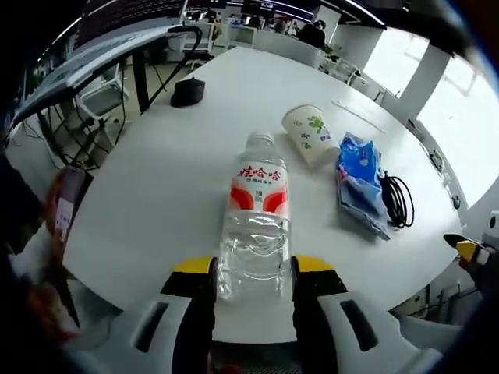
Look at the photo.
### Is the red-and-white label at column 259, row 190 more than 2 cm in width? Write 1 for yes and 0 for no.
1

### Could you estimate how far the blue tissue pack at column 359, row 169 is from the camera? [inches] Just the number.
9.1

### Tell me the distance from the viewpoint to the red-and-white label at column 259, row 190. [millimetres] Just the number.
120

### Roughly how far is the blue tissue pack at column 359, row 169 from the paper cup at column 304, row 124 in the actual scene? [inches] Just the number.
4.8

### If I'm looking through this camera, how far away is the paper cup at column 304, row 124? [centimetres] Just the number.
20.9

